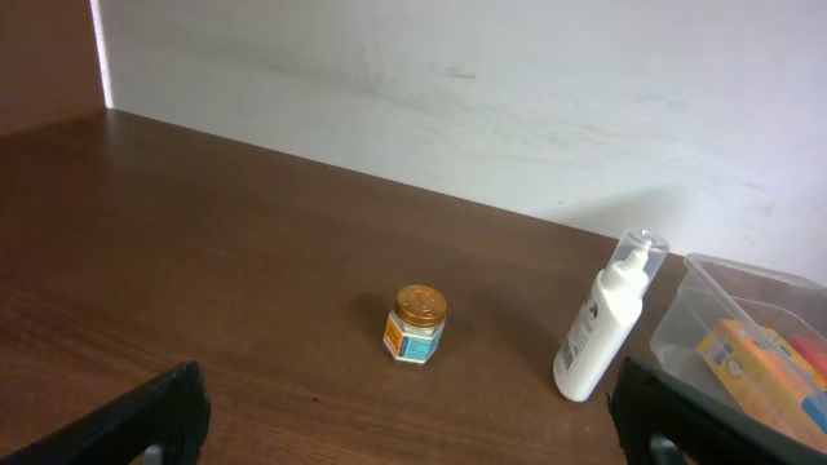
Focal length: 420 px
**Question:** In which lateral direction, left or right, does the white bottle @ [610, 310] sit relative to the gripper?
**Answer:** right

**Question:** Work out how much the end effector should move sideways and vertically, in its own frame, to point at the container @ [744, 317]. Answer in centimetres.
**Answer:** 24.5 cm to the right, 12.0 cm down

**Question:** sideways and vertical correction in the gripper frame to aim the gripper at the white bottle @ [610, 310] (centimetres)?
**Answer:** 13.1 cm to the right, 9.8 cm down

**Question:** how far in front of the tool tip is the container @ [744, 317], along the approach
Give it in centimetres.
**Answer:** 18.0 cm

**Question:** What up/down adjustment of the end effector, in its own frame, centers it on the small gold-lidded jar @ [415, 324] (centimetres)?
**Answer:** 12.0 cm down

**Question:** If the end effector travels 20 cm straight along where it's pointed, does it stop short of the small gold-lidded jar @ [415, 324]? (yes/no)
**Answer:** no

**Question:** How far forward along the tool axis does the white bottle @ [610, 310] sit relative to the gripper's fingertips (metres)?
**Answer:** 0.159 m

